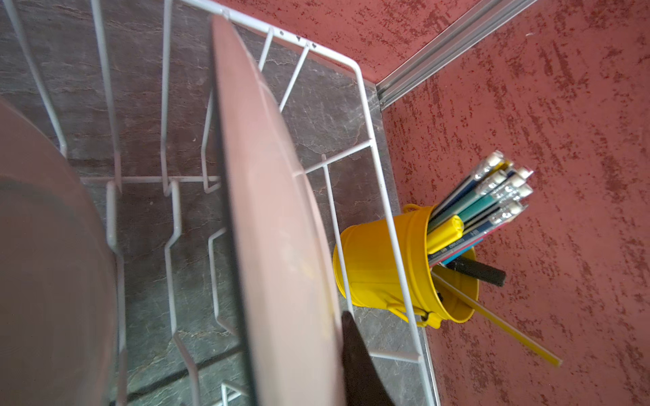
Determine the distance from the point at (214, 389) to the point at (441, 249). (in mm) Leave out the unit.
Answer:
200
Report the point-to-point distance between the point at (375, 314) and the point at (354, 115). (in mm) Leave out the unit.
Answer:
264
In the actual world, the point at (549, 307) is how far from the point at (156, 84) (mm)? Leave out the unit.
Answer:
488
